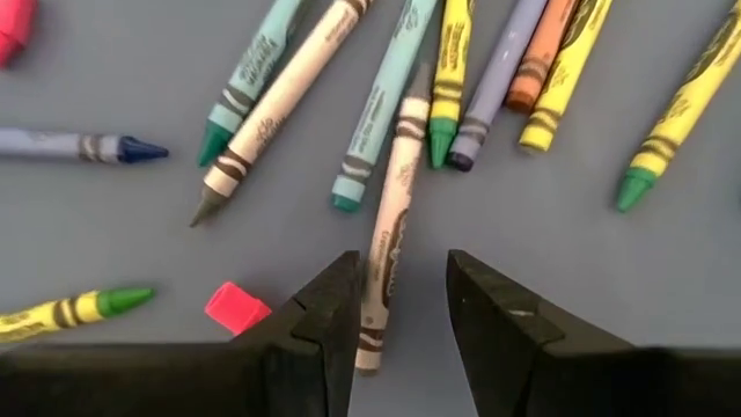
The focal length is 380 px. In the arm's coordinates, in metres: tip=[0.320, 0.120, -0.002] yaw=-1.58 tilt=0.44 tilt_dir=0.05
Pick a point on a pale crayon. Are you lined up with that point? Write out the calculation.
Pale crayon: pixel (389, 250)
Going straight down, the gripper lands at: (406, 269)
Offset right in the picture: about -0.005 m
Offset up in the picture: about 0.006 m
Picture right, in the arm's axes = (cos(yaw), sin(yaw)) = (cos(-1.58), sin(-1.58)) = (-0.009, -1.000)
Picture up, in the arm's axes = (-sin(yaw), cos(yaw)) = (1.000, -0.009)
Move = offset right * picture right + offset up * picture up = -0.005 * (-0.009, -1.000) + 0.006 * (1.000, -0.009) = (0.006, 0.005) m
Target = tip + move = (0.320, 0.120) + (0.006, 0.005) = (0.326, 0.125) m
Length of the move = sqrt(0.006^2 + 0.005^2) = 0.008 m
Lined up (within 0.02 m)? 0.008 < 0.02, so yes
